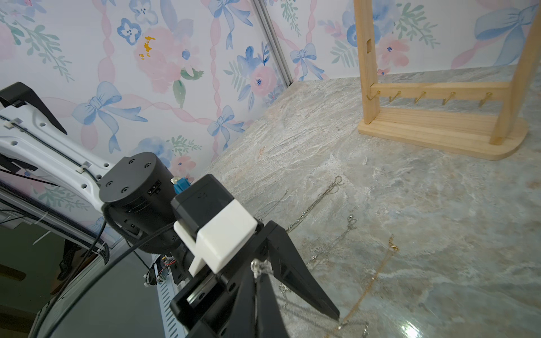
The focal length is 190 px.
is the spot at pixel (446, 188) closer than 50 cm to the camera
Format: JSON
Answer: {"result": true}
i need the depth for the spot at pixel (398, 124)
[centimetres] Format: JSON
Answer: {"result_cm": 42.1}
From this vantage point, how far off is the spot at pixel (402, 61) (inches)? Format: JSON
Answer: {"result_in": 21.7}
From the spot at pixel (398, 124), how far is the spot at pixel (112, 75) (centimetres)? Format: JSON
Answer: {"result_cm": 79.1}
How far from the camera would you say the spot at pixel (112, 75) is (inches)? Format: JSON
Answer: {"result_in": 22.7}
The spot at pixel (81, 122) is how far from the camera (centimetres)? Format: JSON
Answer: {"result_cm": 56.8}
